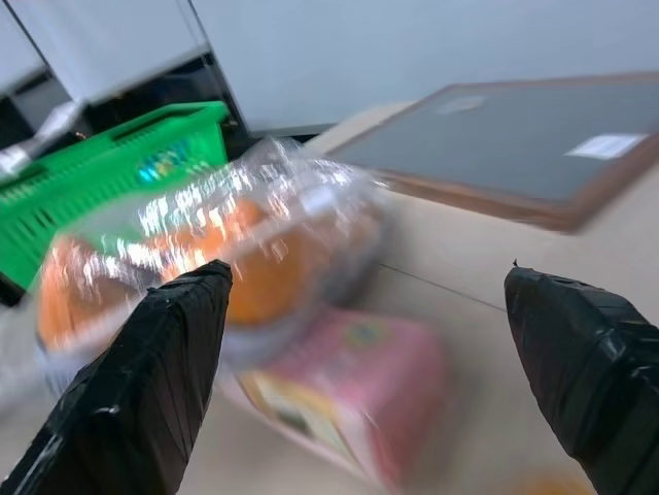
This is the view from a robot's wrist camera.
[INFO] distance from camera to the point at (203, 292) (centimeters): 8.5
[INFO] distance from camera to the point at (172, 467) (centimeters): 6.7
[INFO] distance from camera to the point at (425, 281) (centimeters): 28.6
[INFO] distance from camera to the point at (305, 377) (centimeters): 18.5
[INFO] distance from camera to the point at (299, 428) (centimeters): 19.9
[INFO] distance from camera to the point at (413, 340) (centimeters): 18.7
